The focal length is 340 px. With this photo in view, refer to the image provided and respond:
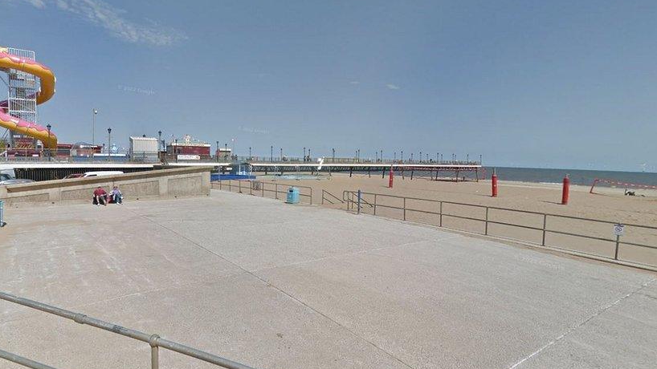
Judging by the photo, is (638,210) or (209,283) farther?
(638,210)

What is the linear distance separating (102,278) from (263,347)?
12.3ft

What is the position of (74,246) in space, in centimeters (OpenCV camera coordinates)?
(-566, 140, 794)

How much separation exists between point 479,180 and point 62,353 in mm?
68549

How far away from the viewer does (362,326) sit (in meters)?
4.28

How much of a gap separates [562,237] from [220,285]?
477 inches

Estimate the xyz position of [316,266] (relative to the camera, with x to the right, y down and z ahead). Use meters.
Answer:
(-0.21, 1.64, 6.74)

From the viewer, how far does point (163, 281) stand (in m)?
5.80

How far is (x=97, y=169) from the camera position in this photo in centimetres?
3114

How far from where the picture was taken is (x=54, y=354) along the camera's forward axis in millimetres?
3545

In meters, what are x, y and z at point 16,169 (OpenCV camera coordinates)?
(-24.41, -1.14, 28.19)

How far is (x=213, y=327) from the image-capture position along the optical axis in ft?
13.7

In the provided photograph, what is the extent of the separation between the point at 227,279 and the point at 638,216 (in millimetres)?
22290

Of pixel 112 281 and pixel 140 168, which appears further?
pixel 140 168

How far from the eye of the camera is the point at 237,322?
4342 mm

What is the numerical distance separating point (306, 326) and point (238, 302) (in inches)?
49.8

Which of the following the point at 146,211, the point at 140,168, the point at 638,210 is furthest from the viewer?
the point at 140,168

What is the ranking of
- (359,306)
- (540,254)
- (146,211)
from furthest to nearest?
(146,211) → (540,254) → (359,306)

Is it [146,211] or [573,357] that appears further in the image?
[146,211]

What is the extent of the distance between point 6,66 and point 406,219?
4539 centimetres

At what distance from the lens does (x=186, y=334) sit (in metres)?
3.99

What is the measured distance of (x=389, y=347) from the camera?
378 cm

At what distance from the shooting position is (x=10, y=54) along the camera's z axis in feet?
123
